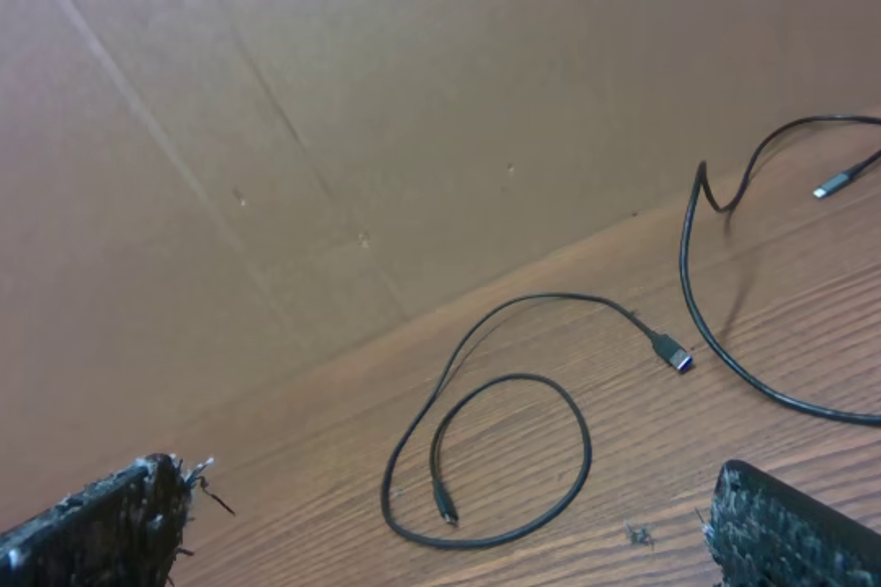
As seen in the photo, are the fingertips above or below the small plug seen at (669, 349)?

below

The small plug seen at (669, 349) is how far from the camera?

37.2 cm

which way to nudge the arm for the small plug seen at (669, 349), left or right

right

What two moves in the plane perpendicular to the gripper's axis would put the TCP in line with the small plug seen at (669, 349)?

14.8 cm right, then 12.1 cm down

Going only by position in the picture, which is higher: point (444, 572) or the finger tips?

the finger tips

